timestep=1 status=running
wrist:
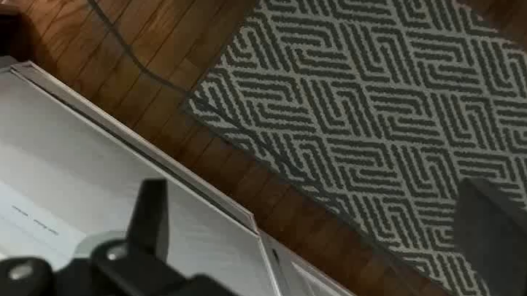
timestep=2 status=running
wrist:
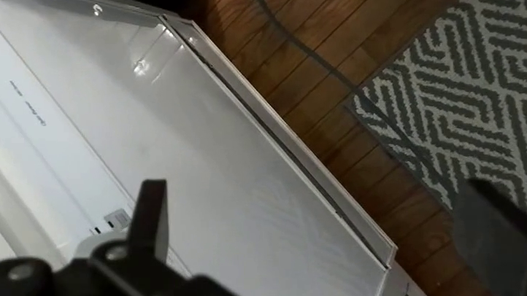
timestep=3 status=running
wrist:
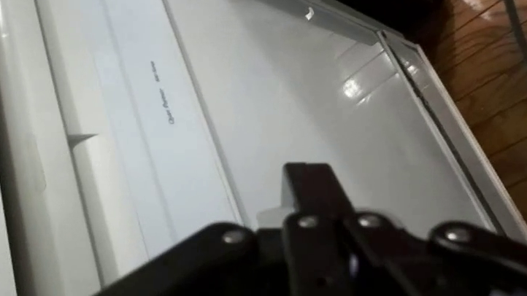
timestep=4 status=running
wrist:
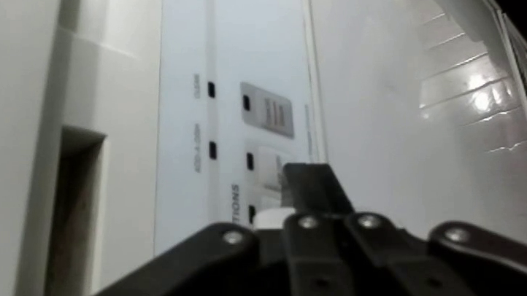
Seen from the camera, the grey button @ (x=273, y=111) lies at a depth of 0.19 m.
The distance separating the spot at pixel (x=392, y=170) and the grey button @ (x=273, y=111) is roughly 0.11 m.
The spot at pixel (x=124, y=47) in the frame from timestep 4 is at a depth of 0.16 m.
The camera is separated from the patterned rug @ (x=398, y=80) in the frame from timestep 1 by 1.39 m.
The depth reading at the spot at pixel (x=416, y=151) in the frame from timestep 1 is 1.45 m.
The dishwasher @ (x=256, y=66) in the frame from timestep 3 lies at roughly 0.50 m from the camera.
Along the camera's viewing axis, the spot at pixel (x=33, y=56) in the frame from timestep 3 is 0.29 m out.
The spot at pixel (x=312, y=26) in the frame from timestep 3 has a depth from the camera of 0.68 m.
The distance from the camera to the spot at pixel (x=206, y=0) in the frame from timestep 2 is 1.23 m.
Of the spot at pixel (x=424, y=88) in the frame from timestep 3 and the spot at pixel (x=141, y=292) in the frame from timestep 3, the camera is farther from the spot at pixel (x=424, y=88) in the frame from timestep 3.
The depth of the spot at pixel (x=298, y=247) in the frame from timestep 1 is 1.46 m.
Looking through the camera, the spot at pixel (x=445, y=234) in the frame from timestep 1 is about 1.51 m away.
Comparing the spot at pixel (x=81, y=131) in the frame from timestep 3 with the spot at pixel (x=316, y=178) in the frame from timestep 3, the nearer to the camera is the spot at pixel (x=316, y=178) in the frame from timestep 3.
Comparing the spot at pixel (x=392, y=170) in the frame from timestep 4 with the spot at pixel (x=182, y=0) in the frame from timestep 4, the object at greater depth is the spot at pixel (x=392, y=170) in the frame from timestep 4.
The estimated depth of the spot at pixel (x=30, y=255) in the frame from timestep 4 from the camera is 0.12 m.
